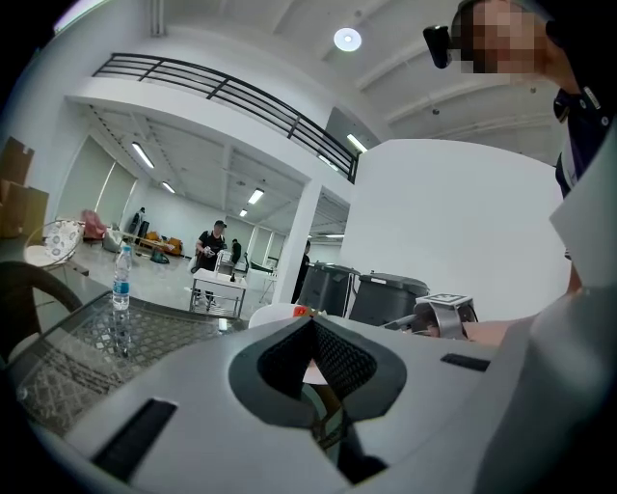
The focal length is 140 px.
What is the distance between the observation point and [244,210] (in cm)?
484.3

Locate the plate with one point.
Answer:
(275, 314)

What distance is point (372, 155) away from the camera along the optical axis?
2.477m

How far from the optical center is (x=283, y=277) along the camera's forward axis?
1.988m

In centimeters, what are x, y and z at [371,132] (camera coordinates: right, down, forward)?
(163.8, -300.1, 311.3)

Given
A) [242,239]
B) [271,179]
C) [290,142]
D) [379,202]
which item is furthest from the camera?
[242,239]

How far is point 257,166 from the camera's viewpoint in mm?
2465

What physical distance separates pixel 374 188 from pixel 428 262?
1.479 metres

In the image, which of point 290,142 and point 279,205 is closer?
point 290,142

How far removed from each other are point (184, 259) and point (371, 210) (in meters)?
6.111

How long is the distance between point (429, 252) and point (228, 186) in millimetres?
4446

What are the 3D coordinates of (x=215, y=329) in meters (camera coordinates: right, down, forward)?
(-0.350, 0.312, 0.441)

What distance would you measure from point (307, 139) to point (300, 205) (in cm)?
131.5

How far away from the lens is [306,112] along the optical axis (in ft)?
7.439

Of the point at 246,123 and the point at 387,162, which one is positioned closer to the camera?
the point at 246,123

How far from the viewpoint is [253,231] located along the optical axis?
5918 mm

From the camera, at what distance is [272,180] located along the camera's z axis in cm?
288.4

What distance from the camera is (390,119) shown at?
9.768ft
